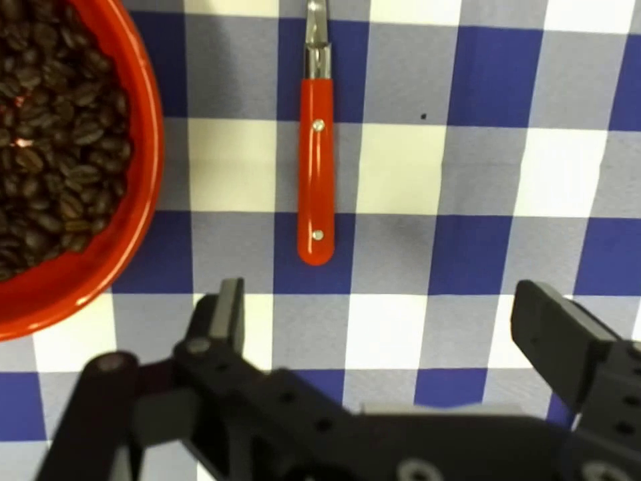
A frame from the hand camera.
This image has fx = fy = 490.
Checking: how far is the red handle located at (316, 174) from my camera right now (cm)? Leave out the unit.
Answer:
22.5
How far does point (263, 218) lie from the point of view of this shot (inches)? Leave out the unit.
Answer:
9.3
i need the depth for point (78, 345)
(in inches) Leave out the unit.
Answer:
9.6
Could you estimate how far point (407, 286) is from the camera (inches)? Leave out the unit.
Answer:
10.2
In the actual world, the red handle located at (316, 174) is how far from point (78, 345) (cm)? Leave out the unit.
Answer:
14.9
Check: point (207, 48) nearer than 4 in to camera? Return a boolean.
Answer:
False
